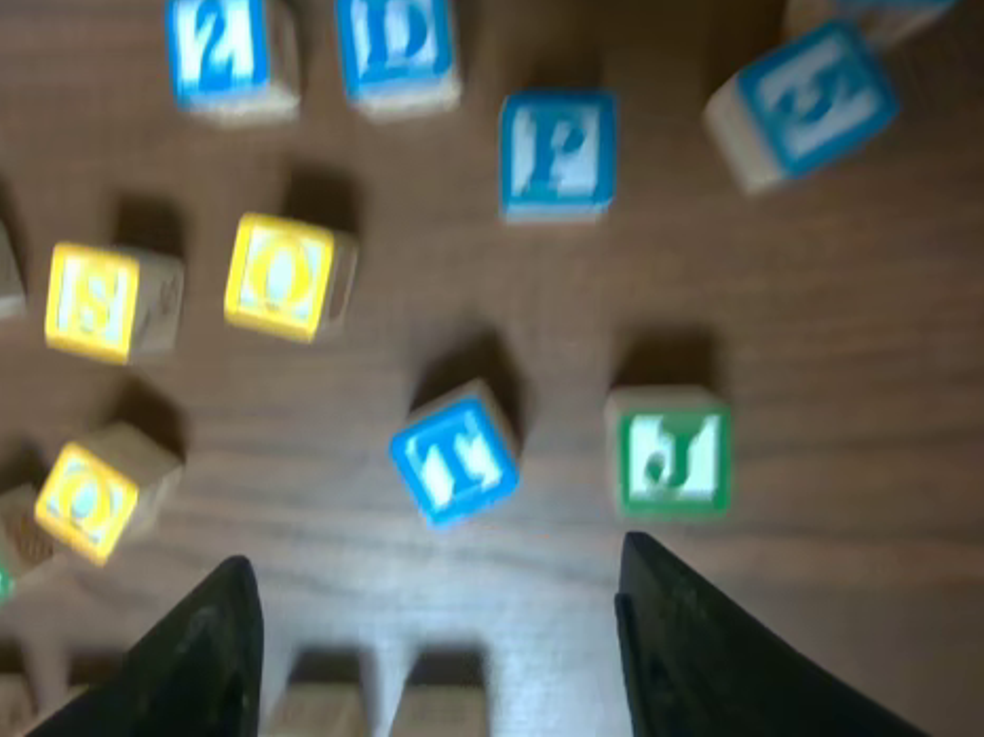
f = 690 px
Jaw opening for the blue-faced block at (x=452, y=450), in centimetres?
My estimate is 3.4 cm.
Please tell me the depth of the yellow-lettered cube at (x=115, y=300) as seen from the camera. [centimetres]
21.2 cm from the camera.
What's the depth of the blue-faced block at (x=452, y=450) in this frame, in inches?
Roughly 7.9 in from the viewpoint.
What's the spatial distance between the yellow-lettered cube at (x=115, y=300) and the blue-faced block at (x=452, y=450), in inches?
Roughly 4.5 in.
